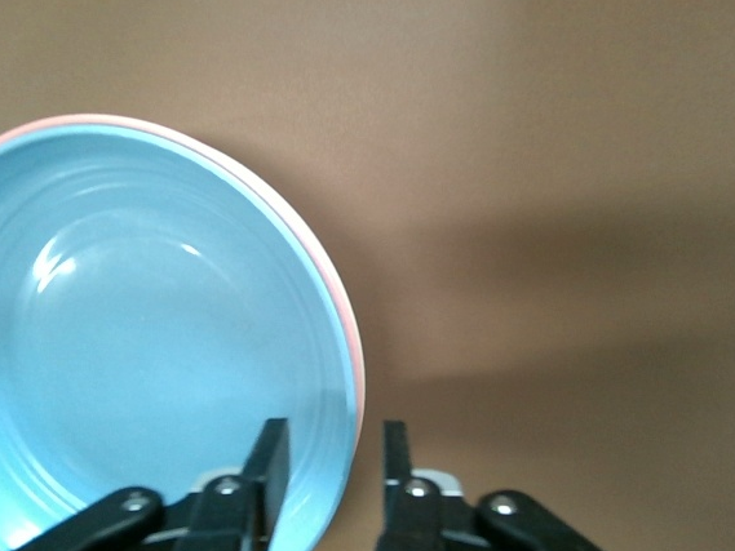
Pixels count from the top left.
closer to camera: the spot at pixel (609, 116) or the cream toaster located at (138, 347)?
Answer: not in view
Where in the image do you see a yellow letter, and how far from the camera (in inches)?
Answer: not visible
